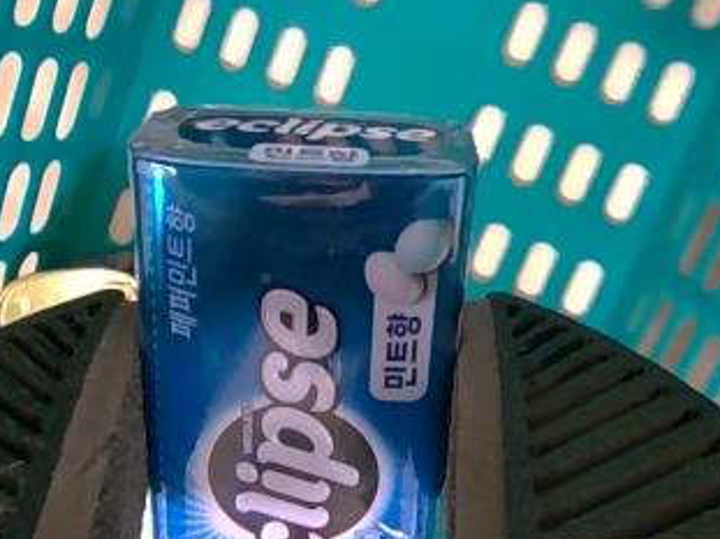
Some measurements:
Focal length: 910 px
Give the pixel coordinates of a blue box. x=295, y=415
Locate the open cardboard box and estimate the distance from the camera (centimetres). No open cardboard box in view, so I can't say.
